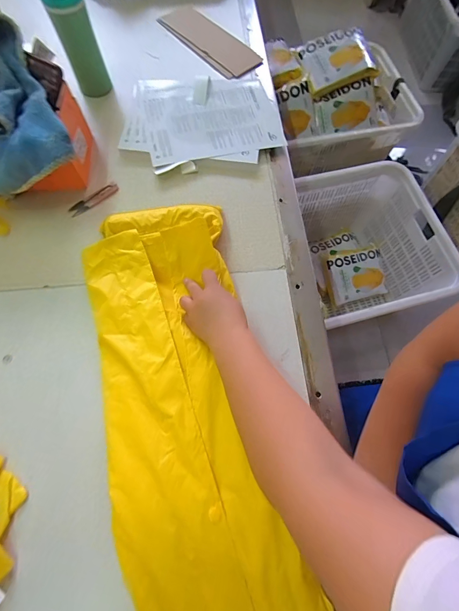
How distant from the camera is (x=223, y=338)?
399 millimetres

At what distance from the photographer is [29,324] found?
510 millimetres

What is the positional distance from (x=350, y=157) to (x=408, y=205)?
1.507 feet

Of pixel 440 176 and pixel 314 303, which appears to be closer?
pixel 314 303

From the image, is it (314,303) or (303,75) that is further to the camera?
(303,75)

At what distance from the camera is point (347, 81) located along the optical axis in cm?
133.2

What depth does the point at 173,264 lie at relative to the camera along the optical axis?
517 mm

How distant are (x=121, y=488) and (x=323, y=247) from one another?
4.557ft

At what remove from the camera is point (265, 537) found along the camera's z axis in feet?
1.149

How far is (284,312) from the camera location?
52.2cm

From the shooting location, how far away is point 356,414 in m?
0.651

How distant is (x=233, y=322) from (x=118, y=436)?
20.6cm

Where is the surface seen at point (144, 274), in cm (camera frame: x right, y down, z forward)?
(-13.4, -5.4, 48.9)

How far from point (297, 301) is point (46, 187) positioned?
20.56 inches

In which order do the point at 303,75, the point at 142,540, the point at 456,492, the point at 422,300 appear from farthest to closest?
the point at 303,75 > the point at 422,300 > the point at 142,540 > the point at 456,492

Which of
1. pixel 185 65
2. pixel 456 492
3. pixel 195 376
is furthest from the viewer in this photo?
pixel 185 65

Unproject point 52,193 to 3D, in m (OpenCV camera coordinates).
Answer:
(-0.338, -0.220, 0.586)

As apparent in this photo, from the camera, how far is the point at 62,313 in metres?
0.516

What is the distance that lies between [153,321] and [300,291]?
256 millimetres

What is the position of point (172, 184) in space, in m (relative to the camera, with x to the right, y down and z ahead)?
(-0.112, -0.246, 0.600)

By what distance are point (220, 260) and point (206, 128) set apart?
13.26 inches

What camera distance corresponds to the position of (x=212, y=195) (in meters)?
0.597

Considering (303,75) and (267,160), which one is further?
(303,75)
